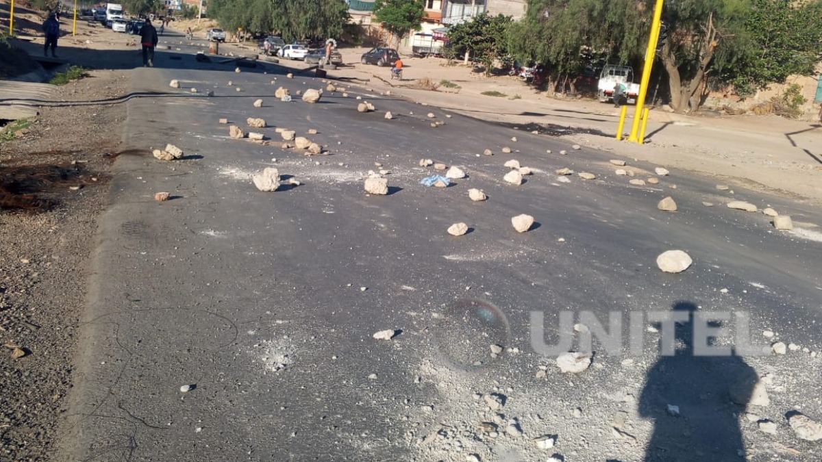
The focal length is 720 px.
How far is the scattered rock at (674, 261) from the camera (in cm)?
762.5
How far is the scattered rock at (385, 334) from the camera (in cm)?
553.1
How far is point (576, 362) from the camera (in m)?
5.234
